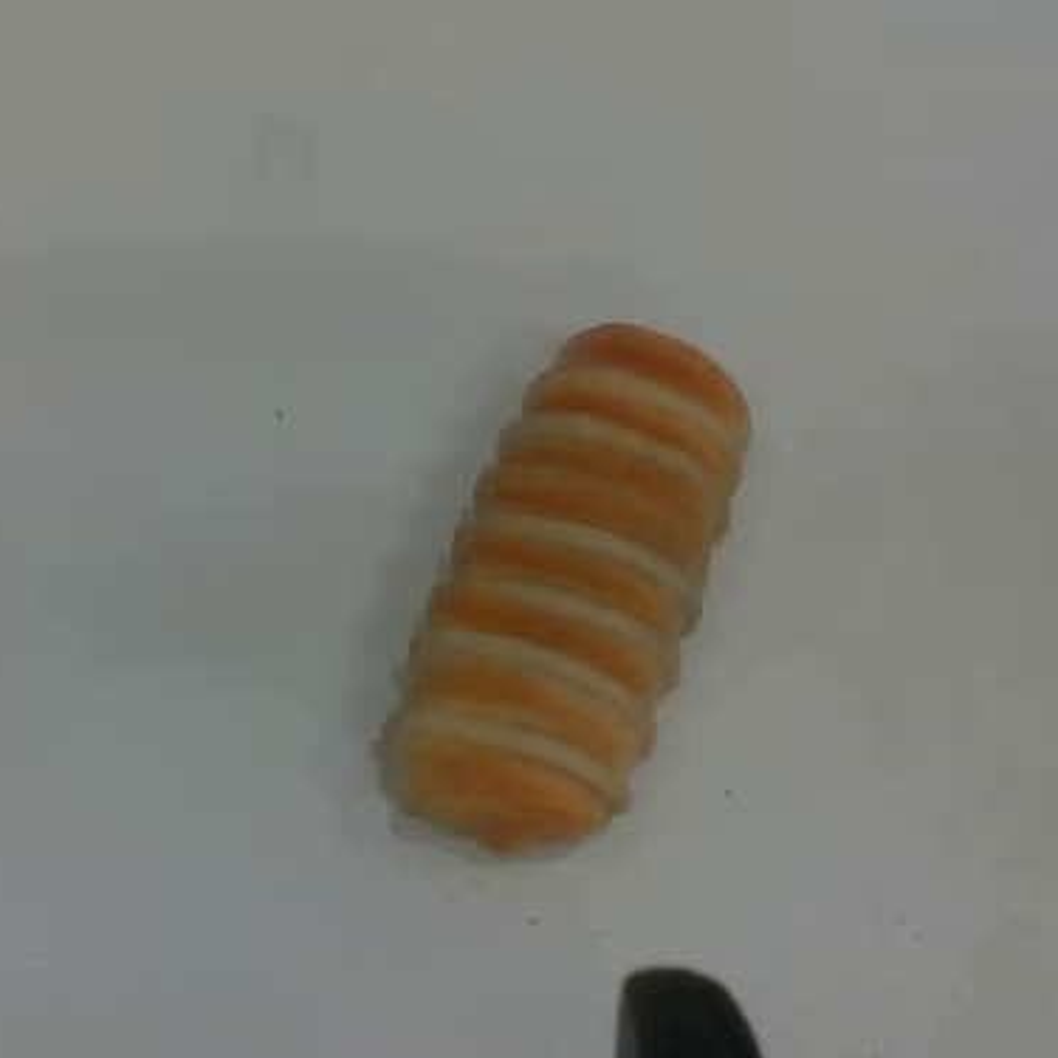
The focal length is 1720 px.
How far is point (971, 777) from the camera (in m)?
0.420
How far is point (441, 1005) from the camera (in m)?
0.390
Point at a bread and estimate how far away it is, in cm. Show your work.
Pixel: (568, 585)
Opposite edges: (476, 845), (662, 334)
Apparent size = √((662 − 476)² + (845 − 334)²) = 544 px
True size ≈ 13.0 cm
Distance = focal length × true size ÷ apparent size = 1720 × 13.0 ÷ 544 = 41.1 cm
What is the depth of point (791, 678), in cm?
43.0
